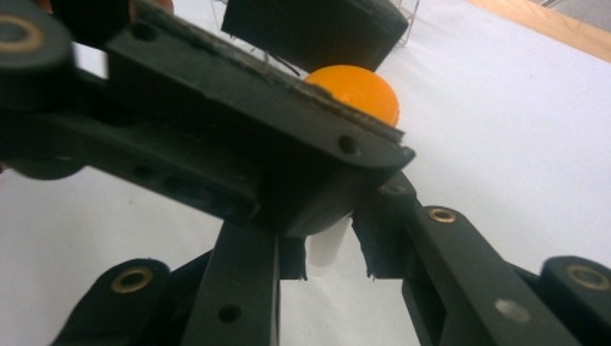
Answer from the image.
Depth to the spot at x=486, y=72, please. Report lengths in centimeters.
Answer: 27.9 centimeters
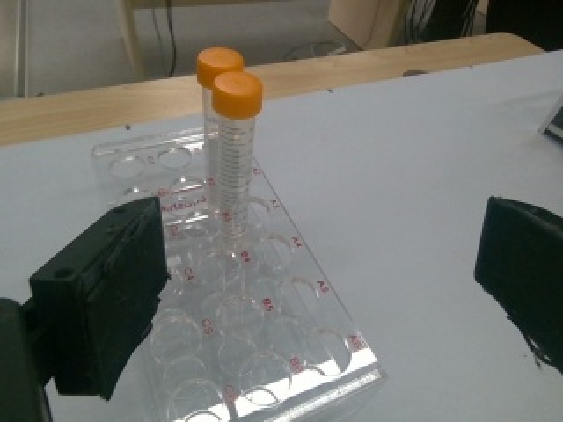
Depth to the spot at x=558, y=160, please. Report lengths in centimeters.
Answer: 34.8 centimeters
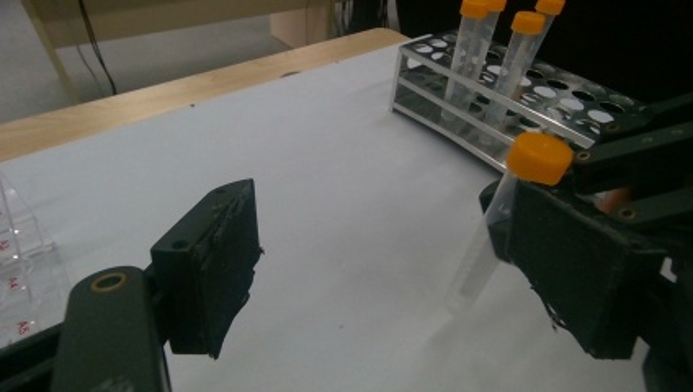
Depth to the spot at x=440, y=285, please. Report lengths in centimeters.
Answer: 24.3 centimeters
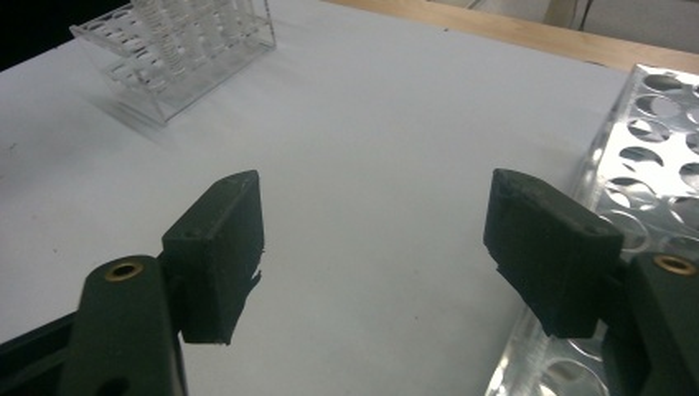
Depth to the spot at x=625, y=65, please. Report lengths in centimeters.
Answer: 36.6 centimeters
